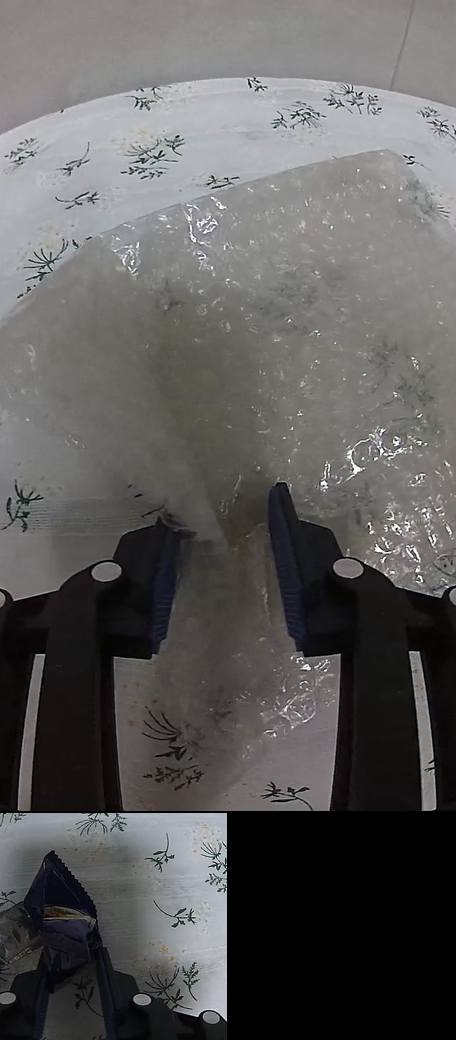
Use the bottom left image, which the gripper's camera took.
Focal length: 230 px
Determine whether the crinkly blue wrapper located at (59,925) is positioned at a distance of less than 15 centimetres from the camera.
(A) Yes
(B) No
(A) Yes

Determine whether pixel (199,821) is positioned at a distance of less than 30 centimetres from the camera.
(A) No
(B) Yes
(B) Yes

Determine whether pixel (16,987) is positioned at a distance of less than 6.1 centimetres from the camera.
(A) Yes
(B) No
(B) No

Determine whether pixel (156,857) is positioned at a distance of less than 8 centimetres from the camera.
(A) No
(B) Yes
(A) No

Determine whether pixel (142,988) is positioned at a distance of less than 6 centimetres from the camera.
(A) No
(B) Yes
(A) No

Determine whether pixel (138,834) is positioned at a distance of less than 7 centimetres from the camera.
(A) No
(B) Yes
(A) No

